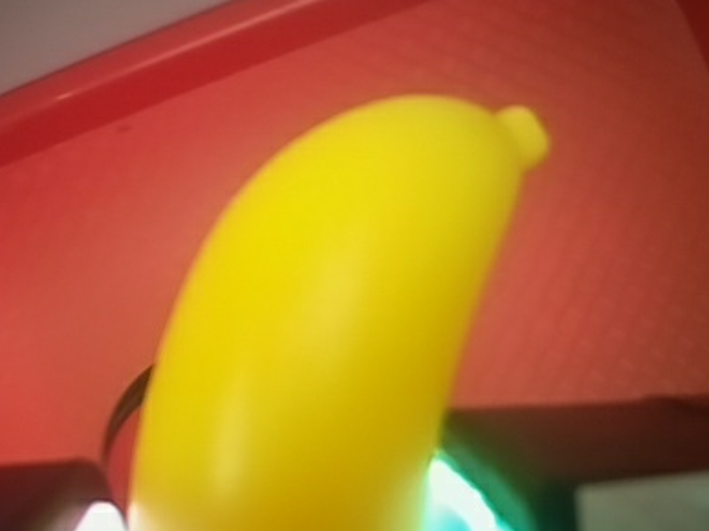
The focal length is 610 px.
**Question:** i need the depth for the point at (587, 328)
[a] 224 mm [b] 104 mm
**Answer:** a

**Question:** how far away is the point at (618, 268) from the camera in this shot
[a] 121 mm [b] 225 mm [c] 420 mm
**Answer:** b

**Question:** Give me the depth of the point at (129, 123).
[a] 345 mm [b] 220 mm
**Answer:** b

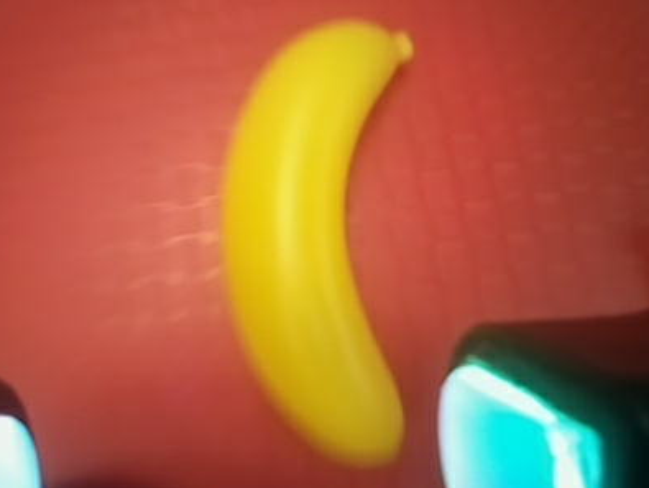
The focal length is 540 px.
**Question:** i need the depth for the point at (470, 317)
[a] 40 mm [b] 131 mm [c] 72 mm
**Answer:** b

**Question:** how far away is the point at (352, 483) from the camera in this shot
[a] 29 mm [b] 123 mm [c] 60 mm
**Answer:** b

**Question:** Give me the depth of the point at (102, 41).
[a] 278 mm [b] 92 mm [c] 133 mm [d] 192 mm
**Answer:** c

